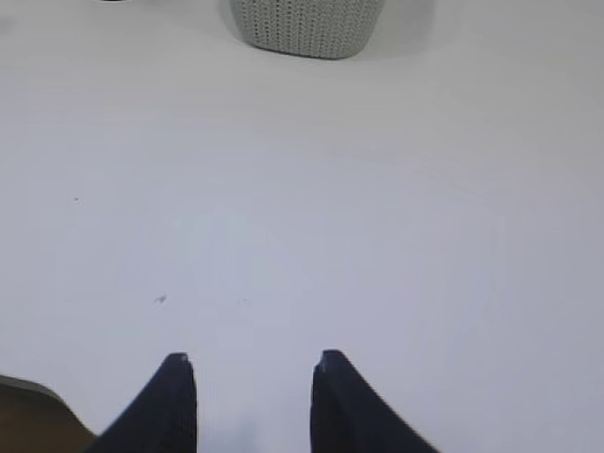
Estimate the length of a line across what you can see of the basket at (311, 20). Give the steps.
Physical span ≈ 12.9 cm
Opposite edges: (235, 26), (375, 26)
Apparent span = 375 − 235 = 140 px
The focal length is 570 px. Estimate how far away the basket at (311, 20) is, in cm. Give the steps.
Depth = focal length × physical span ÷ apparent span = 570 × 12.9 ÷ 140 = 52.5 cm
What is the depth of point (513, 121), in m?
0.487
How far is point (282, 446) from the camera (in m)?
0.329
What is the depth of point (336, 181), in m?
0.448
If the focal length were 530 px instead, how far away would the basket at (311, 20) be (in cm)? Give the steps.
Depth = focal length × physical span ÷ apparent span = 530 × 12.9 ÷ 140 = 48.8 cm
